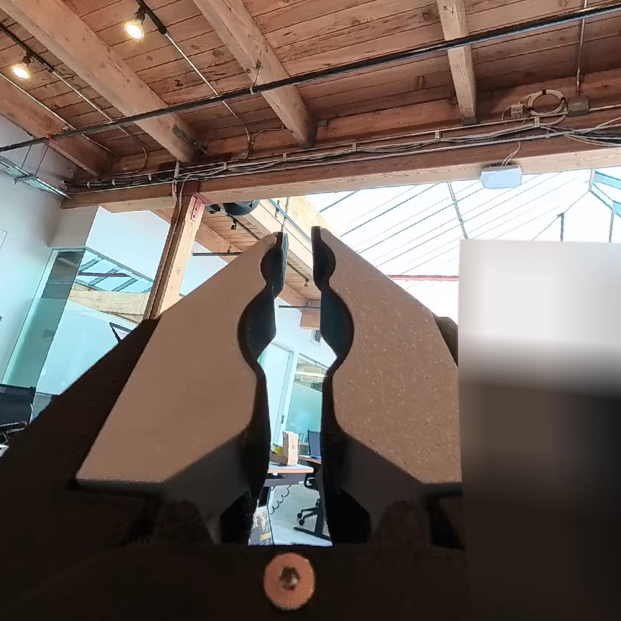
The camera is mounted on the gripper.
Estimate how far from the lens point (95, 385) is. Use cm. 8.1
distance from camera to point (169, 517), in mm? 62
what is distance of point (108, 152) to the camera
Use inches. 181.6
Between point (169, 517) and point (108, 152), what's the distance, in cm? 534.1
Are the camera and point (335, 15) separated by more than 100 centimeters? Yep.
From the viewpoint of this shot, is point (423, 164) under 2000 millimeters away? Nope.
